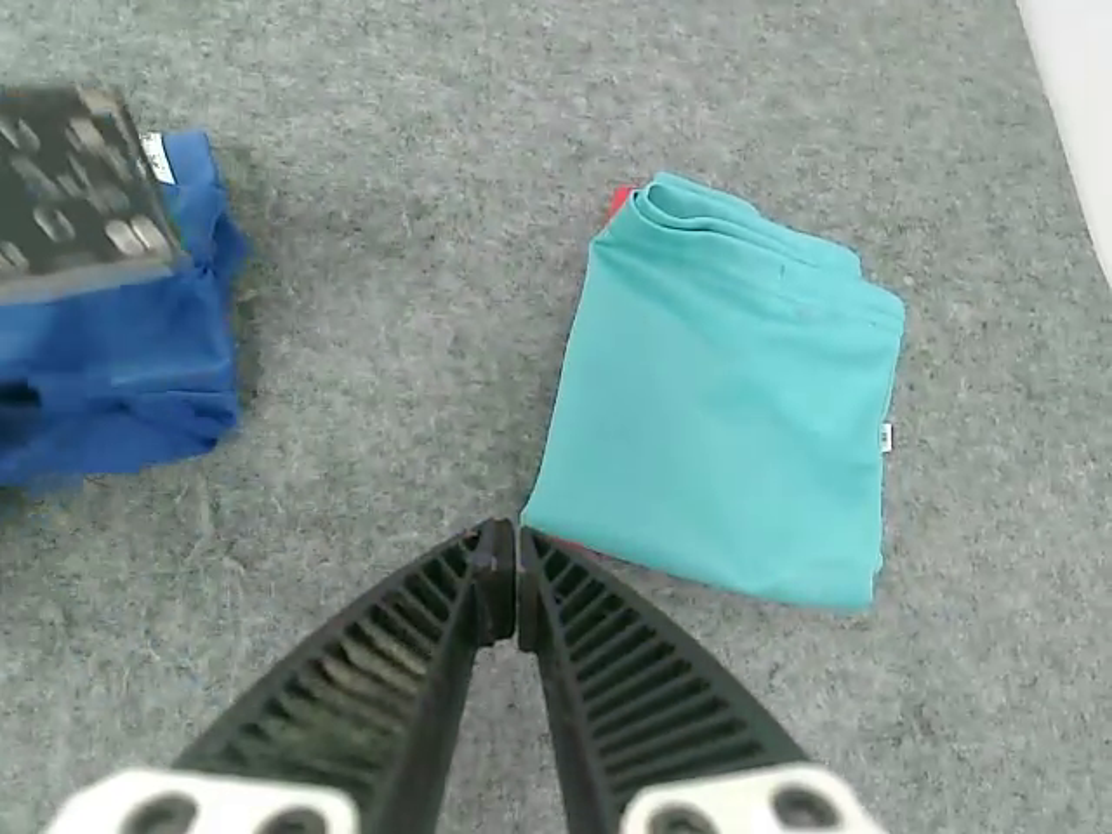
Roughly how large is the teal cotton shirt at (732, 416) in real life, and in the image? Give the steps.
Physical size ~ 15.4 cm
Opposite edges: (691, 579), (781, 226)
Apparent size = sqrt((781 - 691)**2 + (579 - 226)**2) = 364 px
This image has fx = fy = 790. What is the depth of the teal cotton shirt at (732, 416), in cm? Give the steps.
Depth = focal length * physical size / apparent size = 790 * 15.4 / 364 = 33.4 cm
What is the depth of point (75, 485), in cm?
28.7
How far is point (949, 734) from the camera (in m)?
0.348
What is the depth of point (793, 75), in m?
0.427
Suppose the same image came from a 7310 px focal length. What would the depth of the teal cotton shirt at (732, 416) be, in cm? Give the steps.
Depth = focal length * physical size / apparent size = 7310 * 15.4 / 364 = 309.3 cm
